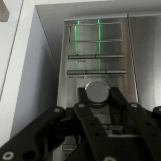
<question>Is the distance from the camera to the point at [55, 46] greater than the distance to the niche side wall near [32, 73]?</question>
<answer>yes</answer>
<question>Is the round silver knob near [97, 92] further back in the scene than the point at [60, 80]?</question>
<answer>no</answer>
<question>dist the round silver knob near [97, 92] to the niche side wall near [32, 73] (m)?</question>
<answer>0.106 m</answer>
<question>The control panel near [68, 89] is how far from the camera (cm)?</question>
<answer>19.3 cm</answer>
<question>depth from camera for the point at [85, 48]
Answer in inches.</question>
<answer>8.5 in</answer>
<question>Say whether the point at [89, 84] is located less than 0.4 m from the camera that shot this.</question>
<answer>yes</answer>
